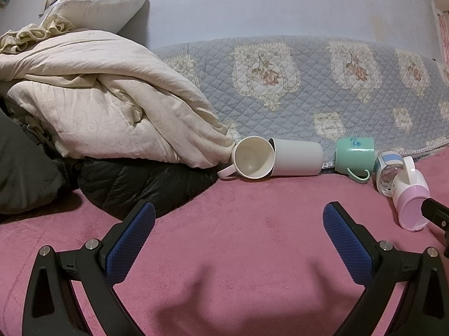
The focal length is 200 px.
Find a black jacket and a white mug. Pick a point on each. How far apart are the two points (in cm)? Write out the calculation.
Black jacket: at (135, 184), depth ≈ 26.1 cm
White mug: at (253, 157), depth ≈ 39.1 cm
Difference in the image plane ≈ 18.4 cm
Depth difference = 39.1 - 26.1 = 13.0 cm
Total distance = √(difference in the image plane² + depth difference²) = √(18.4² + 13.0²) = 22.5 cm
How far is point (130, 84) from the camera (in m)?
0.283
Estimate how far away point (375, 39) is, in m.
0.545
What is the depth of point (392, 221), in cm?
22.4
